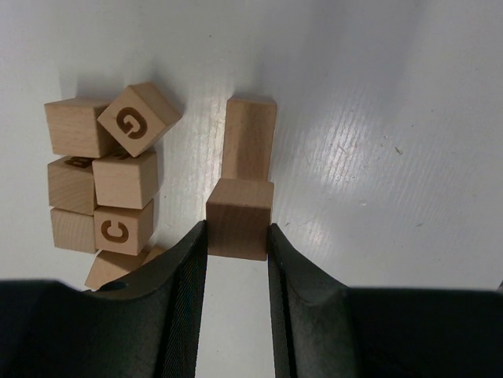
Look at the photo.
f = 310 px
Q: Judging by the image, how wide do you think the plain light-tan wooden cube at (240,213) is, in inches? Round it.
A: roughly 1 inch
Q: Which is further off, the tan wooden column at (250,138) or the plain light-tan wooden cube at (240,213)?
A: The tan wooden column, it's more distant.
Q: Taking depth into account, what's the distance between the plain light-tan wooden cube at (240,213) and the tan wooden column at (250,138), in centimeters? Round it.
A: Roughly 6 centimeters.
